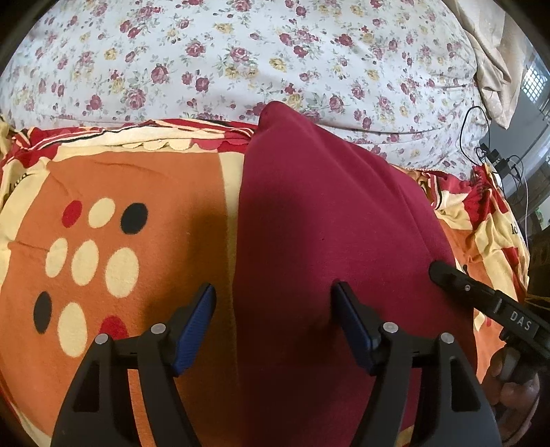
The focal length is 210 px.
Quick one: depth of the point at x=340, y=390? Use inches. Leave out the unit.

3.4

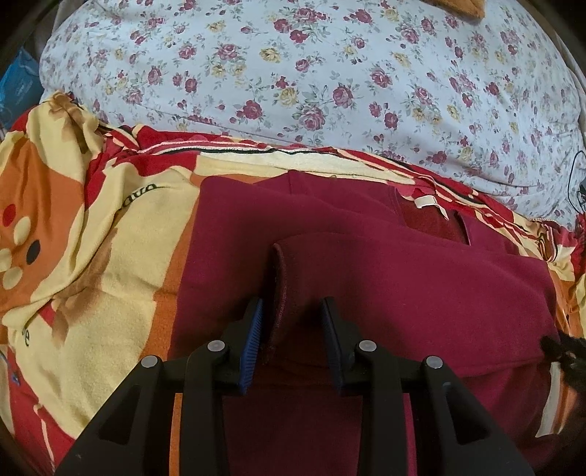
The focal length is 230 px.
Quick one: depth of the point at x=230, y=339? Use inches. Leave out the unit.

3.2

